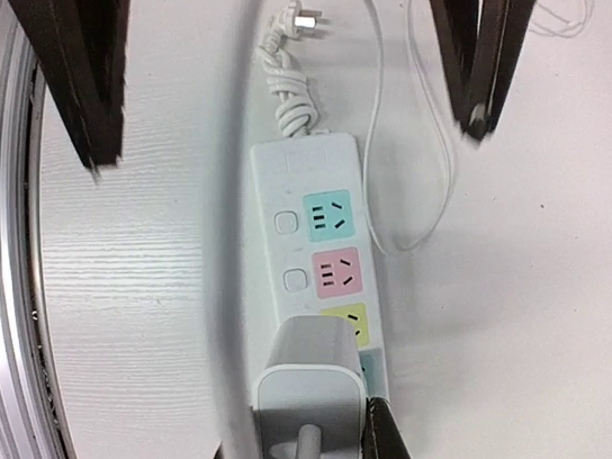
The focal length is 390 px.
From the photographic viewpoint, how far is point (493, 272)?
327mm

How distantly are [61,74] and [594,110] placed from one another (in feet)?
1.58

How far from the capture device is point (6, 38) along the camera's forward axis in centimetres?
26.4

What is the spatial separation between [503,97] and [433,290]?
0.26 meters

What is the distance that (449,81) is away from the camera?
0.10 meters

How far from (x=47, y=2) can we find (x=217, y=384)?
300 millimetres

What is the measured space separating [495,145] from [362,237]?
0.544 feet

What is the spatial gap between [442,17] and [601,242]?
1.265ft

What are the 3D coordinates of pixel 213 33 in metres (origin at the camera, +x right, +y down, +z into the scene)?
(-0.080, -0.169, 0.298)

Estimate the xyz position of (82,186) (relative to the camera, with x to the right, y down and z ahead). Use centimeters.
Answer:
(-18.7, -3.6, 28.7)

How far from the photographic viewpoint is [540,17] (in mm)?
336

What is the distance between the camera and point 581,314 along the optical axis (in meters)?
0.34

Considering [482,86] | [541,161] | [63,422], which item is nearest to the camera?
[482,86]

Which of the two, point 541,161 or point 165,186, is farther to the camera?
point 541,161

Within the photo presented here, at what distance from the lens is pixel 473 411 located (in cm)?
32.6

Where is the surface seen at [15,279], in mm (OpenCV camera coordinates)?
(-255, 44, 272)

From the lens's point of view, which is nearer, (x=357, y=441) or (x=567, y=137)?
(x=357, y=441)

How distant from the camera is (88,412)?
0.941ft

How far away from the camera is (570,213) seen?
338mm

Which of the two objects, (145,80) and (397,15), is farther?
(397,15)

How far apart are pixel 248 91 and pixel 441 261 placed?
21.8 cm

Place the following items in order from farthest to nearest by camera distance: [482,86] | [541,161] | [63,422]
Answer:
1. [541,161]
2. [63,422]
3. [482,86]

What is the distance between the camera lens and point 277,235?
0.27 m
